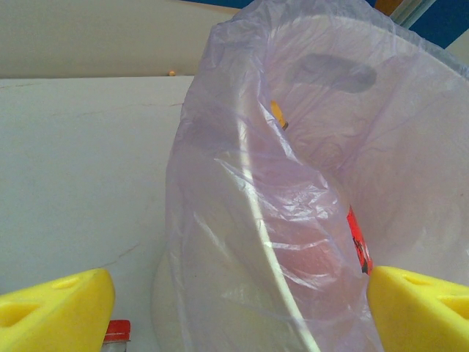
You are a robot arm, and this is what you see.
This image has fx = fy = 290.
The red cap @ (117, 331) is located 23.6 centimeters from the end effector's fingertips.
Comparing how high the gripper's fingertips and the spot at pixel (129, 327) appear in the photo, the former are higher.
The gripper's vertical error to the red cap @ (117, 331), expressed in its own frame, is 17.7 centimeters down.
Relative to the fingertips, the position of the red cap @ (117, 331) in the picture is lower.
